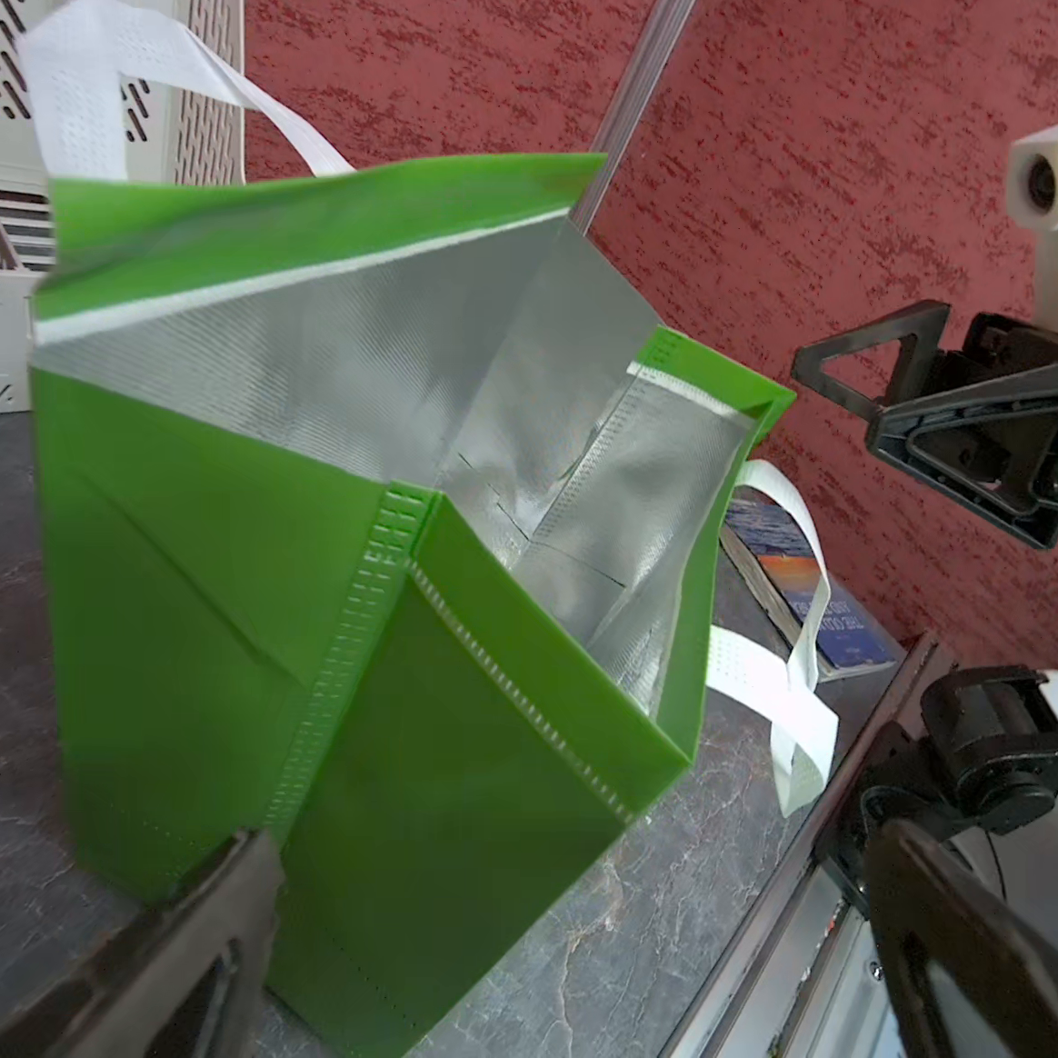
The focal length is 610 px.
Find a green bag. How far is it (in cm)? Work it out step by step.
Position in the image: (321, 677)
Endpoints: (400, 164), (444, 1013)
Apparent size = √((444 - 400)² + (1013 - 164)²) = 850 px
Physical size ≈ 22.9 cm
Distance from the camera = focal length · physical size / apparent size = 610 · 22.9 / 850 = 16.4 cm
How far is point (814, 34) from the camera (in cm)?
70.8
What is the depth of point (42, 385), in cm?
10.9
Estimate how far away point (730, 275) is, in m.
0.828
